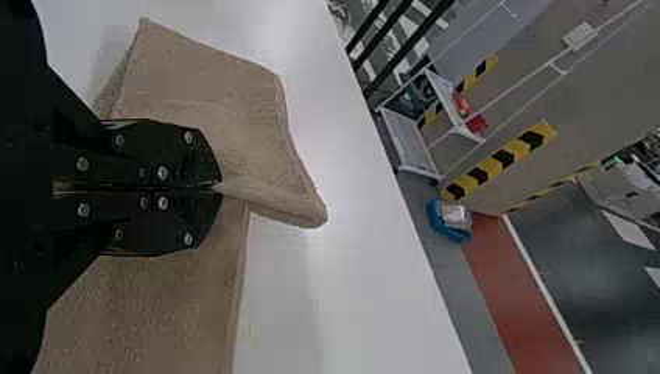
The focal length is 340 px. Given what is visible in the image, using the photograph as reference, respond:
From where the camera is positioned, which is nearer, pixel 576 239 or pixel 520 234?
pixel 520 234

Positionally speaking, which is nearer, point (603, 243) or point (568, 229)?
point (568, 229)

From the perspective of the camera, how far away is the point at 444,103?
6.691ft

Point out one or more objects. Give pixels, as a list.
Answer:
- towel [210,86]

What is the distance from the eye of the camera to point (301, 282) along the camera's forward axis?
13.77 inches

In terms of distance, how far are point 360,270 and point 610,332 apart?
11.391ft

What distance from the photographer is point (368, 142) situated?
0.588 m

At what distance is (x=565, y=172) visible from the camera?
7.626ft

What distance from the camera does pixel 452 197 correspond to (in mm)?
2340

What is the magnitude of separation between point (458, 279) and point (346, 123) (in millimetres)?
1662

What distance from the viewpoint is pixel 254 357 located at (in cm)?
28.0

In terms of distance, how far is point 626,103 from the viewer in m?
1.810

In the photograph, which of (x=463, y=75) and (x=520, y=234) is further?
(x=520, y=234)

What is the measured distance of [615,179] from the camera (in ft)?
17.543

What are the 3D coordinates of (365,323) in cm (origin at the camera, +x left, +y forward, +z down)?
(-3.3, 36.9, 15.1)

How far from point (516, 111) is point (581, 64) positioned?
15.28 inches

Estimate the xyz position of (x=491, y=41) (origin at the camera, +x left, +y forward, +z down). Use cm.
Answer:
(-105.4, 226.6, -97.4)

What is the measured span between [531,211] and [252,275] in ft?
11.860
